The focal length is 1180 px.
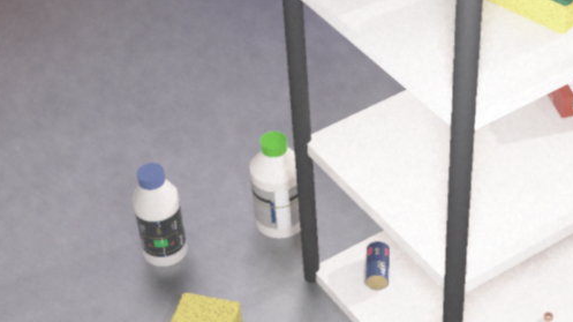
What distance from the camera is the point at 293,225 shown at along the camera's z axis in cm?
137.2

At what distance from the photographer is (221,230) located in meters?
1.395

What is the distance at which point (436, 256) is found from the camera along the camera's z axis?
41.85 inches

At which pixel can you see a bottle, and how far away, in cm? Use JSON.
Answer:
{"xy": [274, 187], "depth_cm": 132.4}

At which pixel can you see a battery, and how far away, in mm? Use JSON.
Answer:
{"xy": [377, 266], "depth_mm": 1283}

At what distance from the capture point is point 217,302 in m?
1.264

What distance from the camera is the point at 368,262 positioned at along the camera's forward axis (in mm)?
1294

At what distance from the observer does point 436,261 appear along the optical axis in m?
1.059
